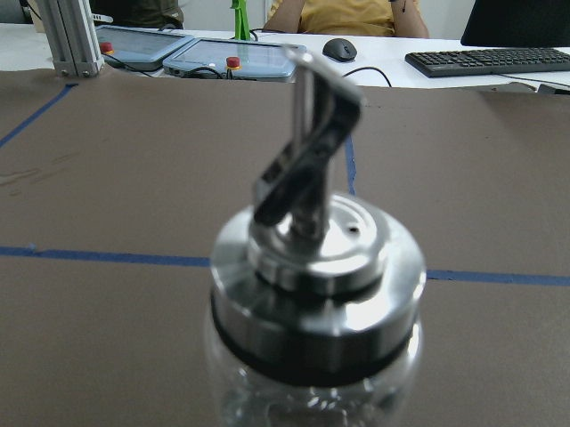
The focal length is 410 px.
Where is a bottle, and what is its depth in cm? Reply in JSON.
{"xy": [313, 326], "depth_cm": 13.0}
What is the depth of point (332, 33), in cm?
139.2
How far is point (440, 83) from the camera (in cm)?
94.2
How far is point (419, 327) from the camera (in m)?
0.279
